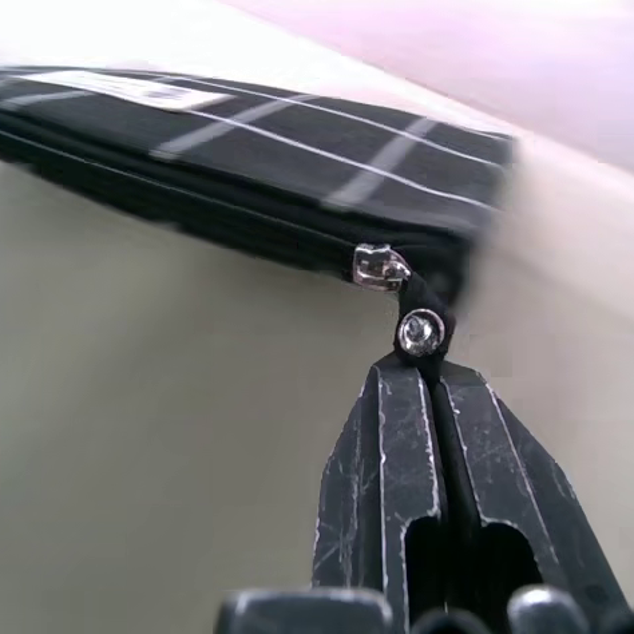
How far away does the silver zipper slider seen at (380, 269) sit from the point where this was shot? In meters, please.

0.095 m

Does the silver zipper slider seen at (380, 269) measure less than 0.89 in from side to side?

Yes

